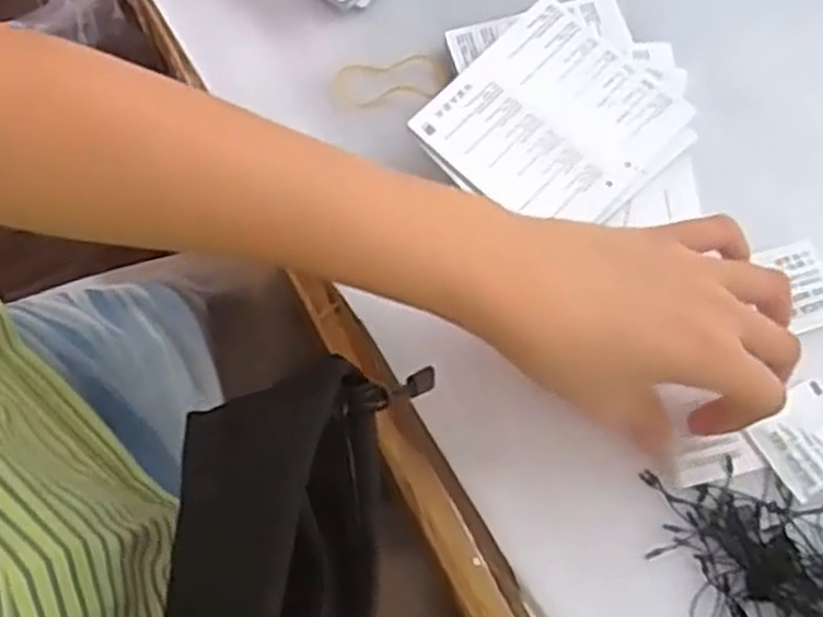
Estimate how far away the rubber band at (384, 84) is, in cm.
42.9
